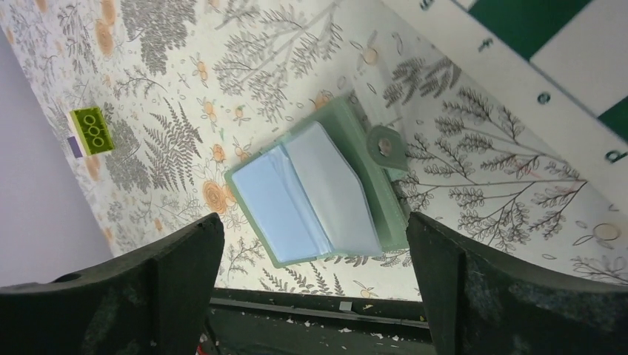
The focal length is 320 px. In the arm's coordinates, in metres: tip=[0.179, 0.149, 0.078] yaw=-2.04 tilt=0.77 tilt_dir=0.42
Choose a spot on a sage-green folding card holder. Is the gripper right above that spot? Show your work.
Sage-green folding card holder: pixel (334, 115)
Going straight down, the gripper lands at: (379, 176)
Gap right in the image ≈ -0.032 m
Gap up in the image ≈ 0.034 m
Image right, in the arm's axes = (cos(yaw), sin(yaw)) = (cos(-2.04), sin(-2.04)) = (-0.452, -0.892)
Image up, in the arm's axes = (-sin(yaw), cos(yaw)) = (0.892, -0.452)
Move = gap right × image right + gap up × image up = -0.032 × (-0.452, -0.892) + 0.034 × (0.892, -0.452) = (0.045, 0.013) m
Goal = tip + move = (0.179, 0.149) + (0.045, 0.013) = (0.224, 0.162) m
Length of the move = √(0.045² + 0.013²) = 0.047 m
Lined up (within 0.02 m)? 0.047 ≥ 0.02, so no
